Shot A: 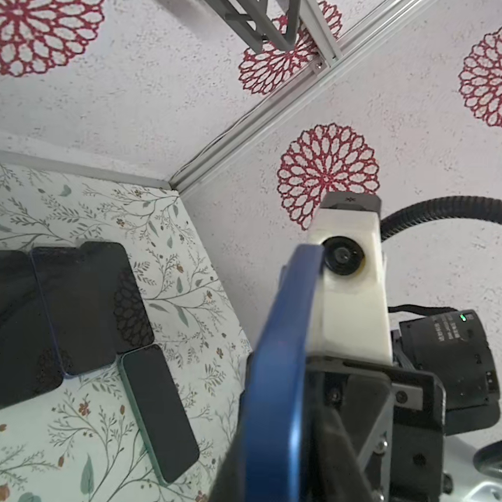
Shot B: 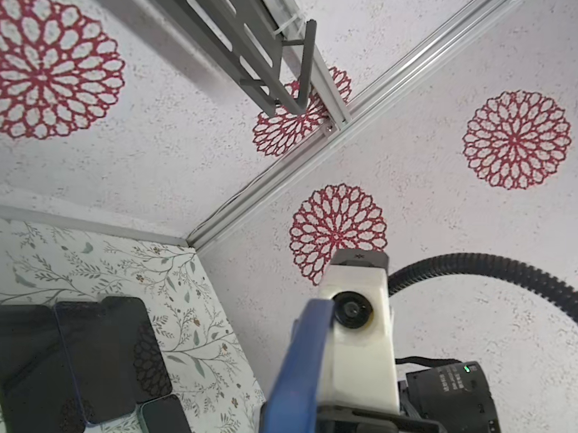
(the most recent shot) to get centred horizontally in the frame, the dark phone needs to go right.
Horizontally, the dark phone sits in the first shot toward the left.
